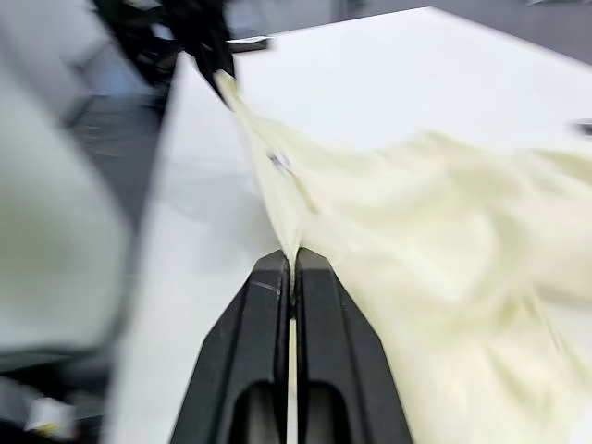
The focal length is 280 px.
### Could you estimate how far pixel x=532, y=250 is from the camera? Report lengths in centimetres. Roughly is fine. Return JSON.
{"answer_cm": 21}

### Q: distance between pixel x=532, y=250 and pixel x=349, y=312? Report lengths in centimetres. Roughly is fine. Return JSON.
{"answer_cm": 22}

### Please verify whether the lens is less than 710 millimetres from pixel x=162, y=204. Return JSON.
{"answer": true}

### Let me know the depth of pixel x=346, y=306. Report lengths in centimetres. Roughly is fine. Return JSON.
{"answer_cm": 7}

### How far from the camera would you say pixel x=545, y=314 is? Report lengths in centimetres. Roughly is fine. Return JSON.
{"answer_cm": 18}

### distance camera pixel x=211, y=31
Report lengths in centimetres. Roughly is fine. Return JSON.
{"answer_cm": 23}

